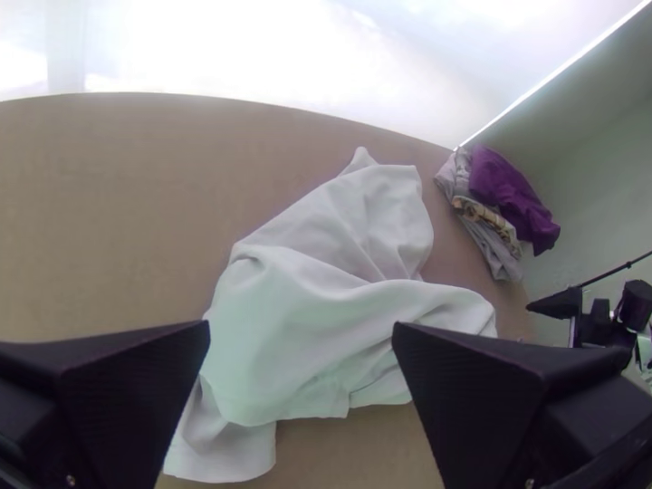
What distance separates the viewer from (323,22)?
0.529m

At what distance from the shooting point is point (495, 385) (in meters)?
0.055

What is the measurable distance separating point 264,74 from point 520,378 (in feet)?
2.396

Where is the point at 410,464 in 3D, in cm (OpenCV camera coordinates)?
(12.3, 29.7, 33.8)

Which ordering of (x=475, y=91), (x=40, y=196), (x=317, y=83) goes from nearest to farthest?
1. (x=40, y=196)
2. (x=317, y=83)
3. (x=475, y=91)

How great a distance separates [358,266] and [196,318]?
0.615ft

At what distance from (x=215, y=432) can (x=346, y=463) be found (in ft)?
0.554

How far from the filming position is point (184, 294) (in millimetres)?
283

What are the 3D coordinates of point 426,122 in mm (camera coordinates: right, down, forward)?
(344, -407, 956)

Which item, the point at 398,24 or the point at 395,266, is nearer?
the point at 395,266

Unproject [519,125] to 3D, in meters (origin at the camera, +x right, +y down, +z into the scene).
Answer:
(0.806, -0.488, 1.041)

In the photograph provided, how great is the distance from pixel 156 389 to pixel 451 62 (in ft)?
3.030

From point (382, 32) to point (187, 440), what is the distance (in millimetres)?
791

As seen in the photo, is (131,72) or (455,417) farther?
(131,72)

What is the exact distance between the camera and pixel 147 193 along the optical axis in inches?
11.77

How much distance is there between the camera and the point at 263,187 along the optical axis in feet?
1.268

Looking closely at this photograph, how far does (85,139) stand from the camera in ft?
0.903

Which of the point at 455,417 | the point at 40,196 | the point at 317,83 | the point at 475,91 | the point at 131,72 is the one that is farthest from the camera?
the point at 475,91

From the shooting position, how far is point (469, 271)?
57.5 centimetres

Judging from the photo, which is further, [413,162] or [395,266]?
[413,162]

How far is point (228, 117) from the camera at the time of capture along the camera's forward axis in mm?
402

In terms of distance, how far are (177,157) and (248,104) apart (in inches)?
6.27

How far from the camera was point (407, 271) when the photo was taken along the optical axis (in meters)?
0.429
